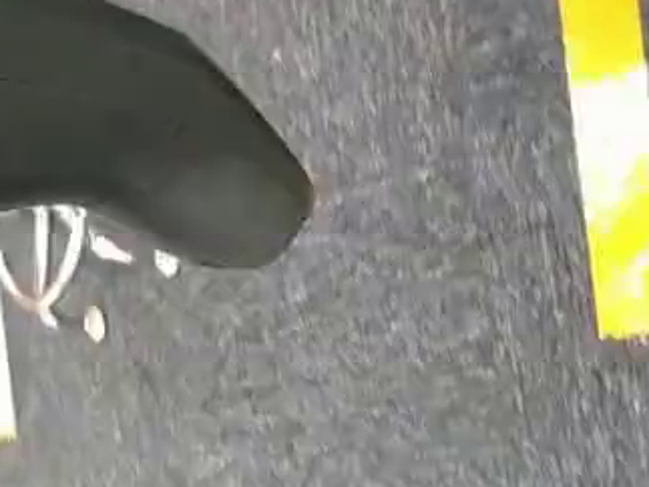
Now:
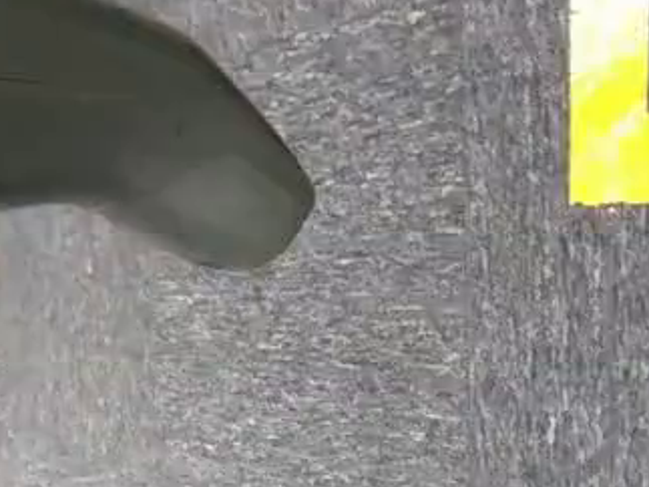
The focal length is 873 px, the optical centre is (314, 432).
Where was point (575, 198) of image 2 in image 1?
[604, 331]
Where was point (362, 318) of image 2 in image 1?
[399, 467]
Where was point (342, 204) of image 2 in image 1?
[369, 356]
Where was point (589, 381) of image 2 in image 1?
out of view
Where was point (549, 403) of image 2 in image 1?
out of view
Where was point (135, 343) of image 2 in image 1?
out of view
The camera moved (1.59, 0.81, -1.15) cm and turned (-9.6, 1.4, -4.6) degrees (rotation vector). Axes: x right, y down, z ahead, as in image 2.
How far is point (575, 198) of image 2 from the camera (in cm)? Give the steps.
In image 1: (604, 331)
Lens distortion: small
Corrected for the turn = (604, 331) rotated by (9.6, -1.4, 4.6) degrees = (603, 204)
Shift in x = 603 - 575 = 28 px
Pixels from centre = 603 - 314 = 289 px
Depth = (focal length · move right - pixels from centre · move ahead) / shift = (873 · 1.59 - 289 · (-1.15)) / 28 = (1388.07 - (-332.35)) / 28 = 1720.42 / 28 = 61.4 cm
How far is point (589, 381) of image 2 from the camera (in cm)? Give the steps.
In image 1: out of view, so can't triangulate
Depth ≈ 64.2 cm
